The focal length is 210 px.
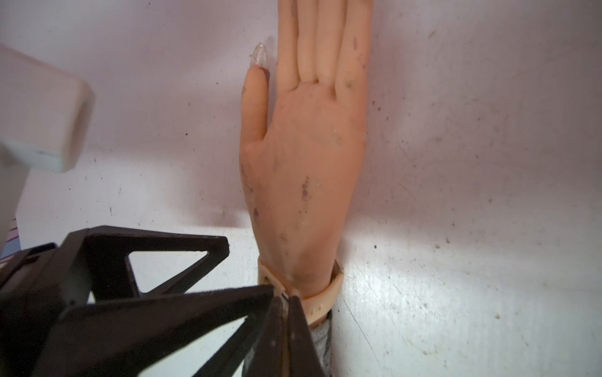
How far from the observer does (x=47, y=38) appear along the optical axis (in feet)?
0.904

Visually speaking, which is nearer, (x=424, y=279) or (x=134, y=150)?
(x=424, y=279)

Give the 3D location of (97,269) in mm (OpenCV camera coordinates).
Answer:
(-114, 44, 123)

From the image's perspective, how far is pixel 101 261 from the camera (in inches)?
4.84

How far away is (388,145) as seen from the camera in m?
0.129

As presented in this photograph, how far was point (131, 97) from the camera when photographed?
218mm

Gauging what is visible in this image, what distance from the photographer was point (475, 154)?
0.373ft

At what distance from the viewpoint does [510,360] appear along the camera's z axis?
0.385ft

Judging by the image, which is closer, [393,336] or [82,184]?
[393,336]

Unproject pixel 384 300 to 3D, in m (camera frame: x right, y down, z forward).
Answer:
(0.062, 0.070, 0.141)

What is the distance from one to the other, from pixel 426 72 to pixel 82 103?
159 mm

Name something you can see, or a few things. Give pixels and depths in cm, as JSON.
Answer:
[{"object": "watch", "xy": [325, 297], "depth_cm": 12.3}]

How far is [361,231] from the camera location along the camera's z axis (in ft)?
0.467

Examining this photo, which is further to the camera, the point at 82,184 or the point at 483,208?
the point at 82,184

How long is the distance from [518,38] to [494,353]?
0.515 feet

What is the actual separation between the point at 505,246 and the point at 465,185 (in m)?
0.036

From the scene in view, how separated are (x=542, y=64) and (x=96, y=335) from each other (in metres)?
0.207

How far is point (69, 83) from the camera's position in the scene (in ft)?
0.229
